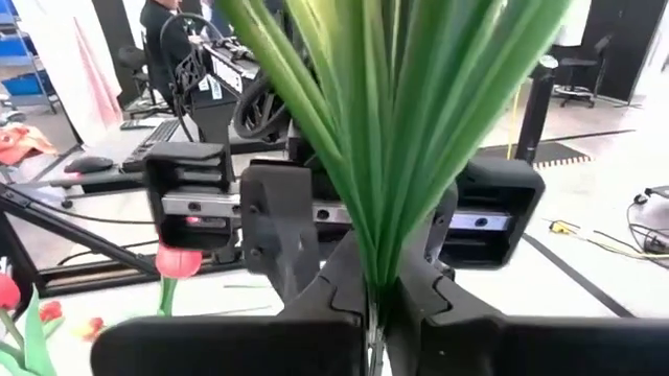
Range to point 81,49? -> 382.3 centimetres
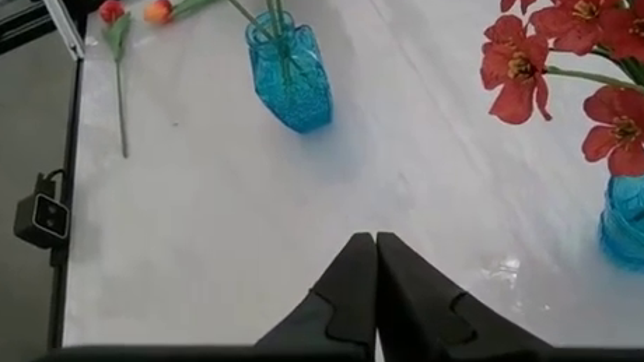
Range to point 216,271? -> 44.3 centimetres
